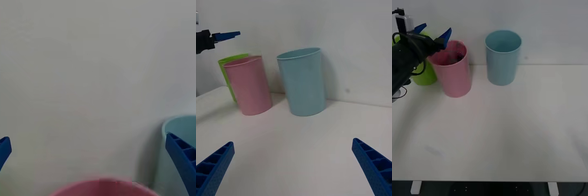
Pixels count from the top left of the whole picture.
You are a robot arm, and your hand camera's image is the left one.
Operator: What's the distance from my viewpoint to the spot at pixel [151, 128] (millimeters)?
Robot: ~380 millimeters
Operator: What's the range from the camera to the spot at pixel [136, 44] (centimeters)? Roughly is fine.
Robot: ~30 centimeters
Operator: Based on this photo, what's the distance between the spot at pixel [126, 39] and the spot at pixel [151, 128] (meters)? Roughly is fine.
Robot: ~0.18 meters
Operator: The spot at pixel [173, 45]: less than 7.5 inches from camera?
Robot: no
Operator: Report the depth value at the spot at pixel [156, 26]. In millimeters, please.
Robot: ~302 millimeters
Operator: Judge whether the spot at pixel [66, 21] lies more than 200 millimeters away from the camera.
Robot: yes
